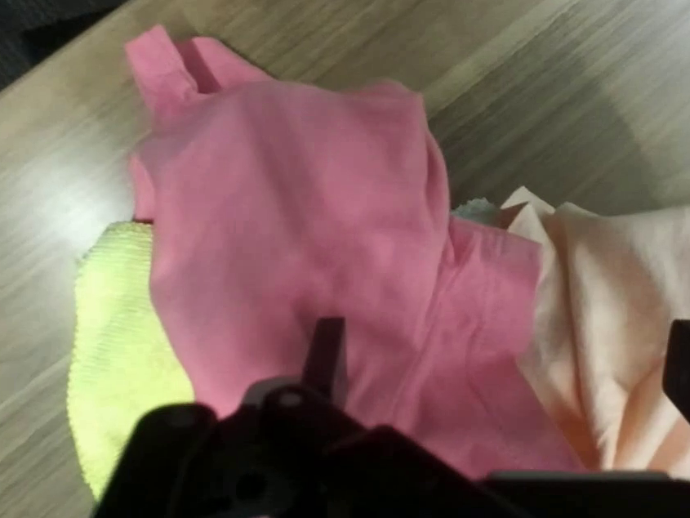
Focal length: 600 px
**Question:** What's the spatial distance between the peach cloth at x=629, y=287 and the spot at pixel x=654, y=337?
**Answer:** 17mm

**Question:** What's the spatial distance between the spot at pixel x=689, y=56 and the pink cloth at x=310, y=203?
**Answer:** 242mm

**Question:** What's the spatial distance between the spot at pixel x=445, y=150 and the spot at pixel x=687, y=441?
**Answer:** 167mm

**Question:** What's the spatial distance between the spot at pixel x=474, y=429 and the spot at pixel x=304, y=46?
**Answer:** 196mm

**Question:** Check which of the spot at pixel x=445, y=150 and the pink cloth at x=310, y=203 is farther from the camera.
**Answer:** The spot at pixel x=445, y=150

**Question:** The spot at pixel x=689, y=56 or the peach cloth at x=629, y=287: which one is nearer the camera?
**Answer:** The peach cloth at x=629, y=287

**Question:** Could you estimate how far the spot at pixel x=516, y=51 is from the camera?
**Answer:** 287mm

